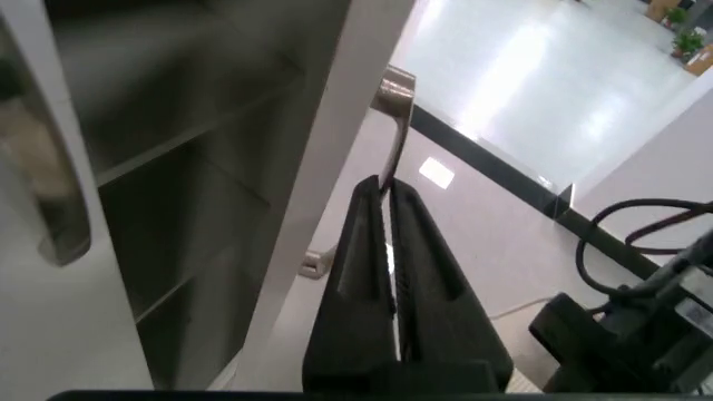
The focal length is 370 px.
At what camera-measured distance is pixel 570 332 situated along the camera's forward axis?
0.24m
